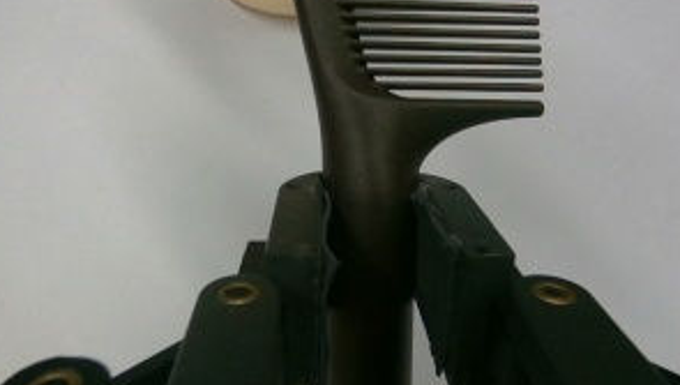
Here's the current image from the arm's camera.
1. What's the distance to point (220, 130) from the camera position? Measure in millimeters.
209 mm.
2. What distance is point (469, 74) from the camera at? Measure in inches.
3.8 in.
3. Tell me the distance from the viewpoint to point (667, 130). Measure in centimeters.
21.3 cm.
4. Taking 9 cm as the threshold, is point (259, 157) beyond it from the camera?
Yep.
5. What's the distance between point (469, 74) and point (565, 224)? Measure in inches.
4.8 in.
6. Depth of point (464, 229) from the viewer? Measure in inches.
3.2 in.
